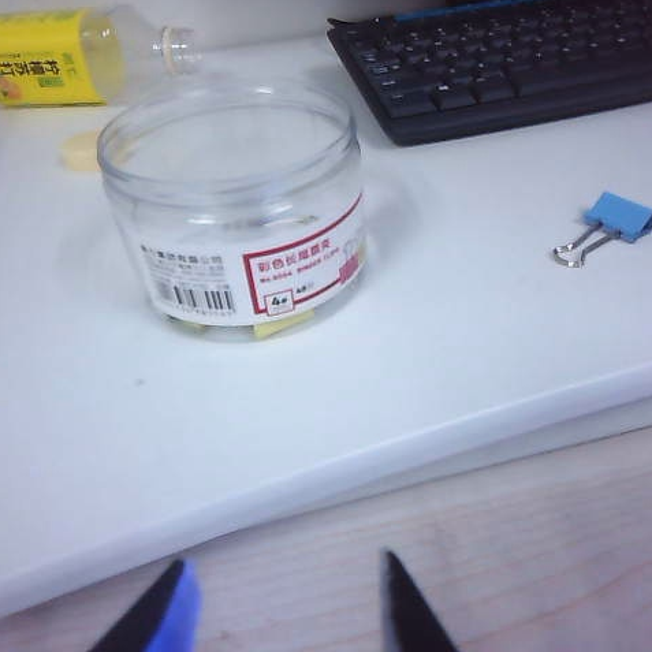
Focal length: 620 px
How far apart sideways are the gripper tips and the yellow bottle at pixel (49,58), and in what direction?
A) right 19.3cm B) left 19.3cm
B
How far apart sideways are the gripper tips and the yellow clips at pixel (283,321), and in what direction?
left 1.7cm
Is the gripper going to be short of the yellow clips at pixel (283,321) even after moving 30cm in the direction it points?
A) No B) Yes
A
Report the yellow bottle at pixel (49,58)'s offset above or below the gripper's aim line in the gripper's frame.
A) down 3.4cm B) up 3.4cm
B
Along the gripper's pointing direction, how far is the fingertip plane from the yellow bottle at pixel (49,58)?
A) 38.4cm B) 23.4cm
A
